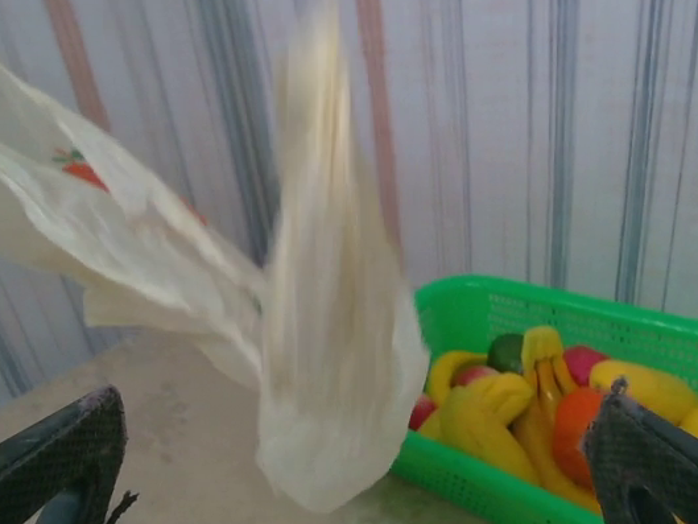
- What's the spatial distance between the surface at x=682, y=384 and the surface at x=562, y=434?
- ~149mm
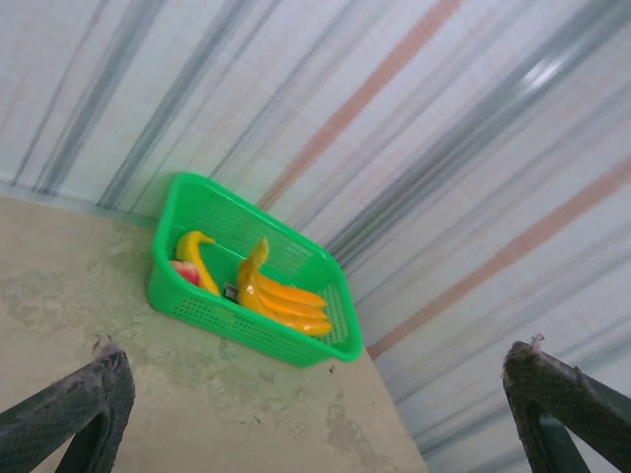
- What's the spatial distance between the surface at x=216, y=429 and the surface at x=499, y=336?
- ~549mm
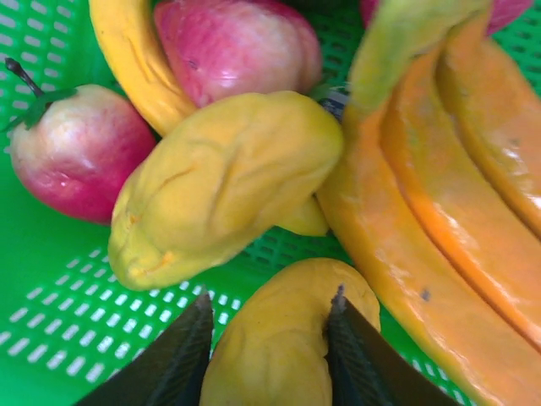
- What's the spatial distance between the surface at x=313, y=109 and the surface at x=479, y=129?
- ~72mm
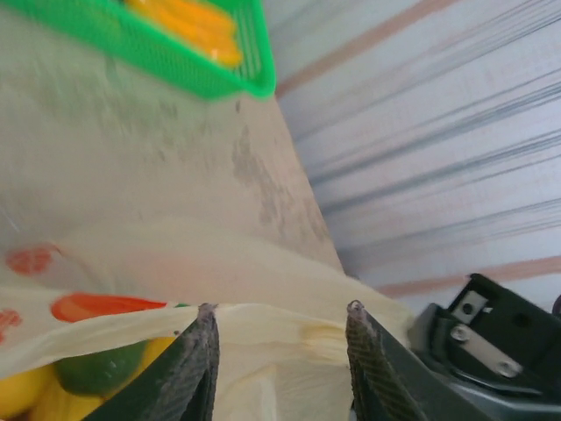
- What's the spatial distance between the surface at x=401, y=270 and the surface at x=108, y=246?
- ~622mm
